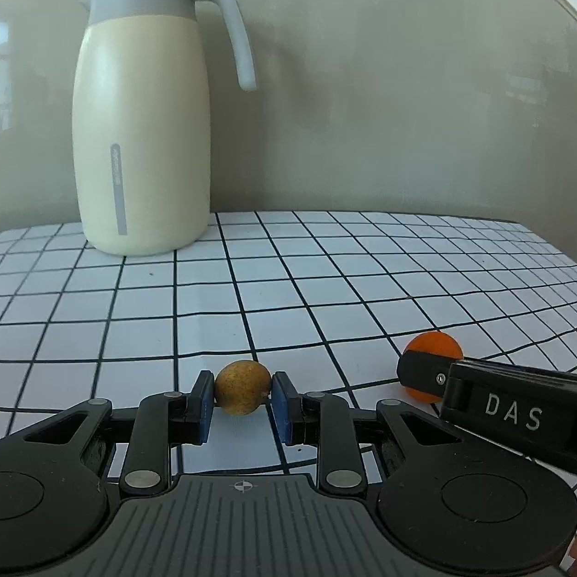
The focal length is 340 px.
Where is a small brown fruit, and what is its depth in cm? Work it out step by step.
Pixel: (242, 386)
Endpoints: (243, 360), (243, 415)
Size in the image = 415 - 360 = 55 px
Physical size ≈ 2.3 cm
Depth = focal length · physical size / size in the image = 340 · 2.3 / 55 = 14.2 cm
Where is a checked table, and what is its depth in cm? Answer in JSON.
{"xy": [335, 274], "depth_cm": 28.6}
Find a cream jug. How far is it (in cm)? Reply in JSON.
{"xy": [142, 132], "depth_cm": 24.0}
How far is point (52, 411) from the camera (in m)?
0.156
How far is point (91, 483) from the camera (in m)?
0.056
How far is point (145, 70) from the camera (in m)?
0.217
